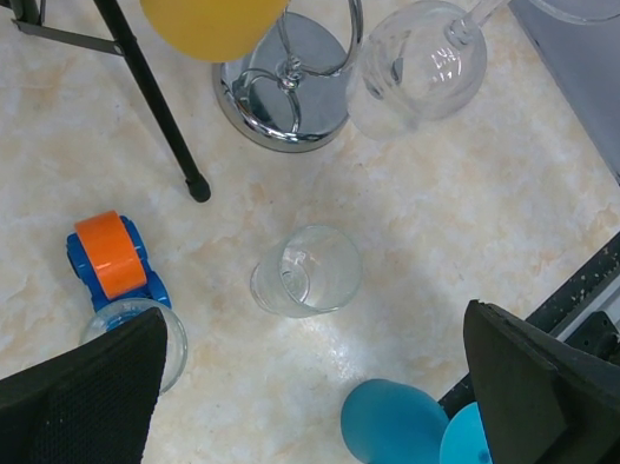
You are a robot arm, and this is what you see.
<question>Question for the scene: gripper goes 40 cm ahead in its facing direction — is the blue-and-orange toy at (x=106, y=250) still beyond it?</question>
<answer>nope</answer>
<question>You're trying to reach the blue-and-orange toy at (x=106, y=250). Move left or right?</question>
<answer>left</answer>
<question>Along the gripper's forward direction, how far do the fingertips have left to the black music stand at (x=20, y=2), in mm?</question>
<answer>around 320 mm</answer>
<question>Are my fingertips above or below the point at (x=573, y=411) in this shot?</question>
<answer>above</answer>
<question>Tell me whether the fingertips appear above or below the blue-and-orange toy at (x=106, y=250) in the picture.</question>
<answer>below</answer>
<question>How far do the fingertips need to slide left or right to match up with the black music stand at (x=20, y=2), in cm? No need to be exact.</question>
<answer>left by 24 cm</answer>
